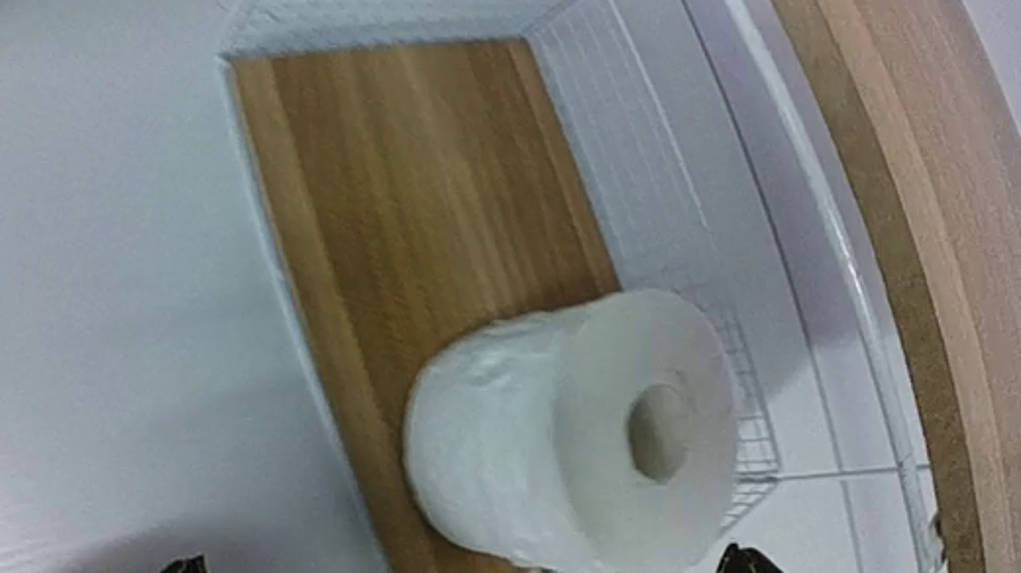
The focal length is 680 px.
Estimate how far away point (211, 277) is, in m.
0.28
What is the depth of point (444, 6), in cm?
39.0
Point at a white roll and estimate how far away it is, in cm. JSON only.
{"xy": [572, 432], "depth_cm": 22.2}
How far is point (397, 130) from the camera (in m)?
0.34
